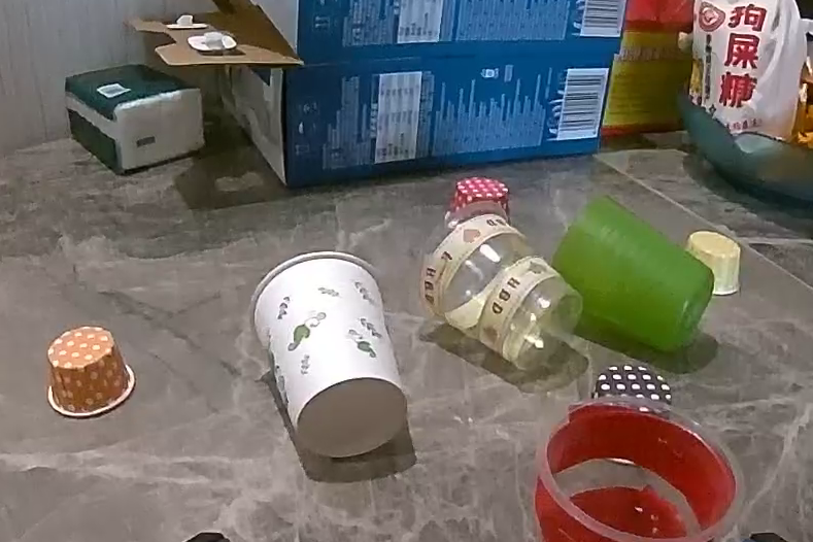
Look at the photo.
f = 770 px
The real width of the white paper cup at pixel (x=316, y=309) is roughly 2.2 inches.
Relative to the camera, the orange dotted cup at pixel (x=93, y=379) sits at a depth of 13.9 inches.
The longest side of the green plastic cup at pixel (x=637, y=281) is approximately 3.7 inches.
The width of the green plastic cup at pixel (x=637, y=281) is 2.4 inches.
